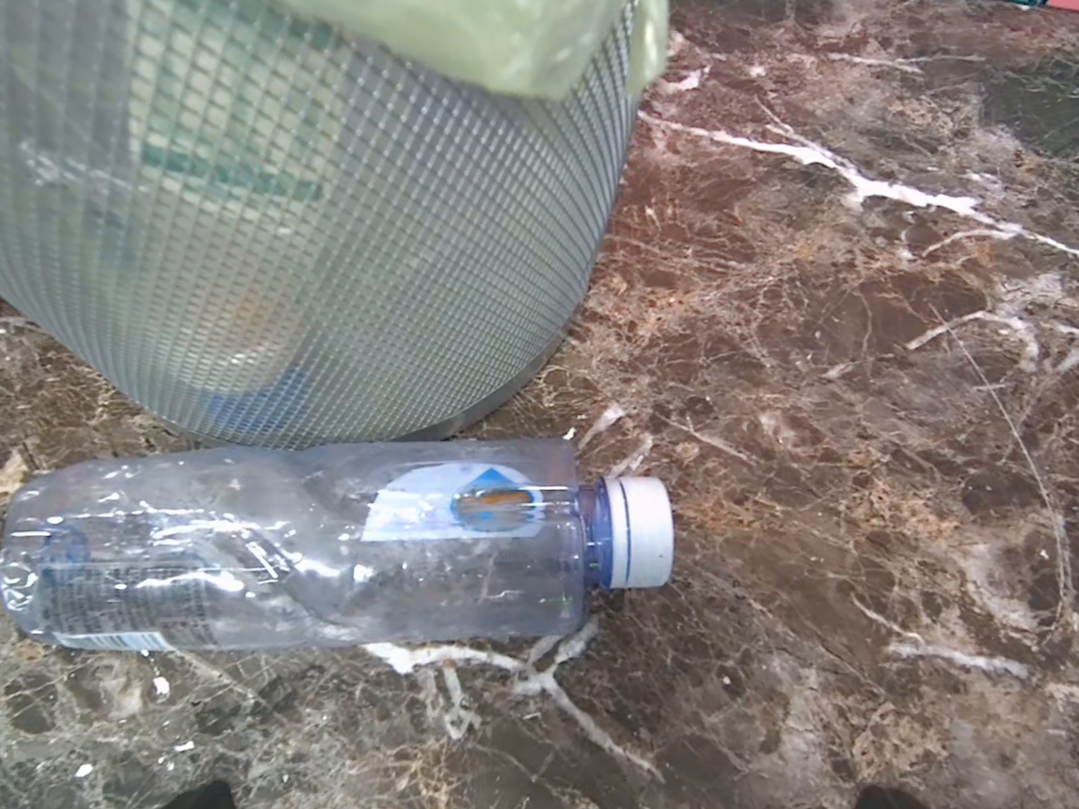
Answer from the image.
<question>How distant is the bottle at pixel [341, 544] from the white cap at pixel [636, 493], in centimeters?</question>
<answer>Around 8.3 cm</answer>
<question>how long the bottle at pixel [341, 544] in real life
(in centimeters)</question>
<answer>Around 17.9 cm</answer>
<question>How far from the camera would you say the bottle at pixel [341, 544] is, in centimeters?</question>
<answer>Around 16.7 cm</answer>
